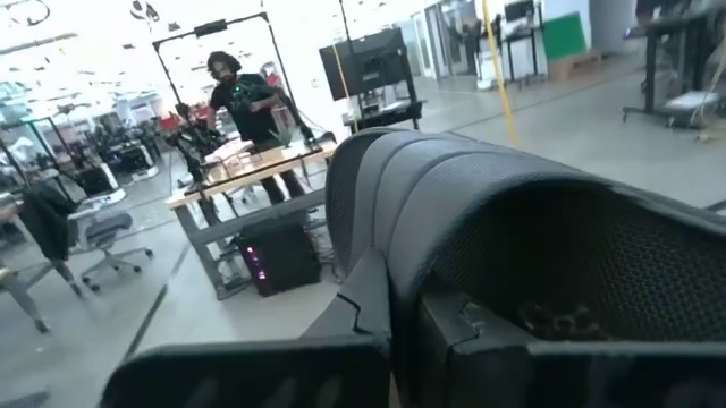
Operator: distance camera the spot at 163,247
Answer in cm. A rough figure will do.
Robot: 412 centimeters or so.
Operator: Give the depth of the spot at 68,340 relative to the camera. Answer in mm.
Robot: The camera is 2783 millimeters from the spot at 68,340.
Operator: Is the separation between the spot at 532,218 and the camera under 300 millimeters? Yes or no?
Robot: Yes.
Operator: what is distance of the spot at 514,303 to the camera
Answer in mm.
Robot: Looks like 141 millimeters.
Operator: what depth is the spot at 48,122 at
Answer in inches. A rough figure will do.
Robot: It's 171 inches away.
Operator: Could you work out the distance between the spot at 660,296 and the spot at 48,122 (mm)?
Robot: About 5857 millimeters.
